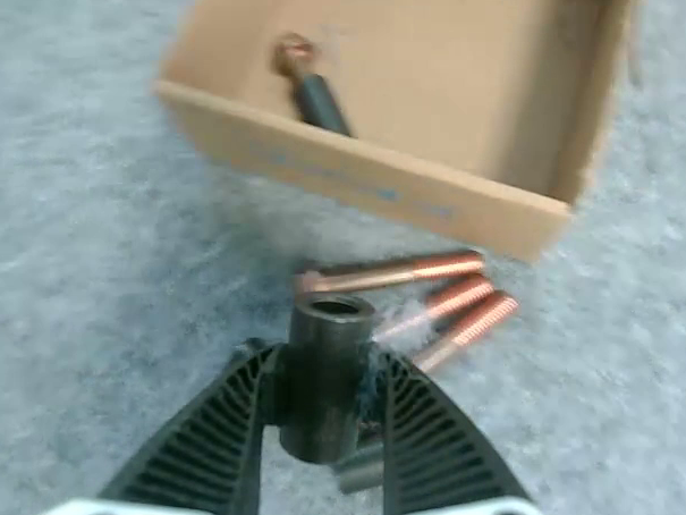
depth to point (678, 64): 21.5 cm
point (252, 231) depth estimate: 22.1 cm
measured depth of point (310, 482): 19.1 cm
point (497, 82) distance from viewpoint: 22.1 cm
point (569, 306) ↔ point (307, 472) distance: 11.8 cm
point (307, 472) camera distance: 19.2 cm
point (569, 306) distance to camera: 19.6 cm
